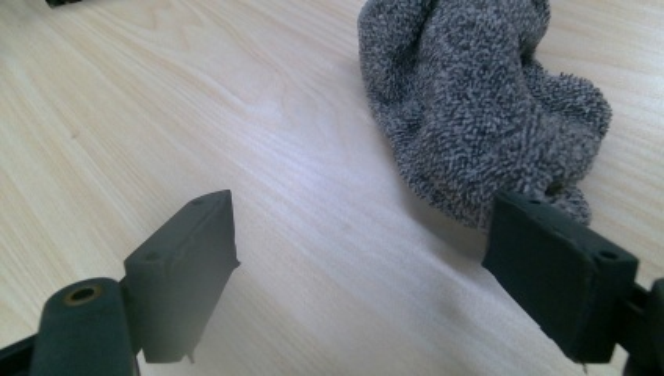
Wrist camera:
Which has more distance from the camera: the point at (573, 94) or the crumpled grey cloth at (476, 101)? the point at (573, 94)
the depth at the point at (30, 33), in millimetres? ~263 millimetres
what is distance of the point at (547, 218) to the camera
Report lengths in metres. ~0.075 metres
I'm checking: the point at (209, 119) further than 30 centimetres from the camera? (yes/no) no
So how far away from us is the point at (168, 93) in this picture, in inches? ~8.3 inches
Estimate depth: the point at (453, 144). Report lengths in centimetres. ~11.7 centimetres
